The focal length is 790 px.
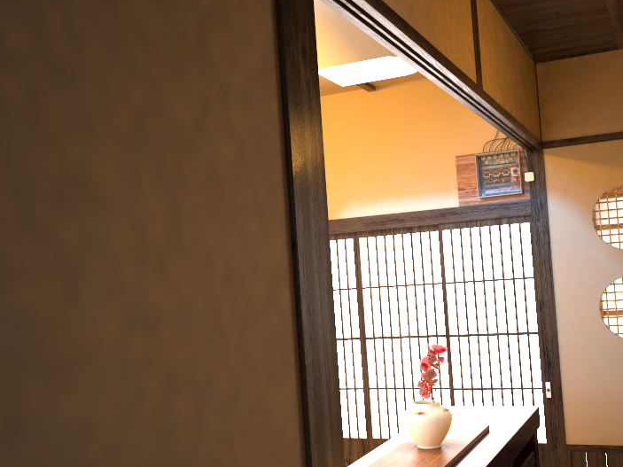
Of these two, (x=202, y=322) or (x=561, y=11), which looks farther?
(x=561, y=11)

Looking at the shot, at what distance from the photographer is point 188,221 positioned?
4.47 feet

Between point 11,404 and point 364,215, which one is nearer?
point 11,404

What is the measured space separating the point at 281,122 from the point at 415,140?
4.12 meters

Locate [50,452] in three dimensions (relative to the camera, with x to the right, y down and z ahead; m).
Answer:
(-0.34, 0.28, 1.02)

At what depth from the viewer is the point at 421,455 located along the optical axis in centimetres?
283

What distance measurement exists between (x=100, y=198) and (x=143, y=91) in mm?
218

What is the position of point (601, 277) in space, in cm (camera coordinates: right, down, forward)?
(192, 29, 518)

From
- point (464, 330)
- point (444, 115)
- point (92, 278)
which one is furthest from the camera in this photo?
point (464, 330)

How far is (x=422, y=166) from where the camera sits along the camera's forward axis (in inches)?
225

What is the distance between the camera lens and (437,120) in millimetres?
5676

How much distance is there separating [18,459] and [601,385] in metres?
4.82

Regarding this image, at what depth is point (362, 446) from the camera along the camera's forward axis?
5.90m

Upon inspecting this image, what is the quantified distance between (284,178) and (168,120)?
16.9 inches

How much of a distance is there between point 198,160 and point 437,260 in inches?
255

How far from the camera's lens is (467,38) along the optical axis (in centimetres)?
350

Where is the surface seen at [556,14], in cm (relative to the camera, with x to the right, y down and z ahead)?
(137, -122, 441)

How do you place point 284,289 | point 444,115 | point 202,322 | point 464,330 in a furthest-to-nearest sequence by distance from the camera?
point 464,330 → point 444,115 → point 284,289 → point 202,322

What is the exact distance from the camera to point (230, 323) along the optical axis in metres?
1.46

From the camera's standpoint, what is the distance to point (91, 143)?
115 centimetres

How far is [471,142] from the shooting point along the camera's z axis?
219 inches

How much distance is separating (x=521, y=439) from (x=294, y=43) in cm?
221

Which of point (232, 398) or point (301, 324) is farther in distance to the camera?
point (301, 324)
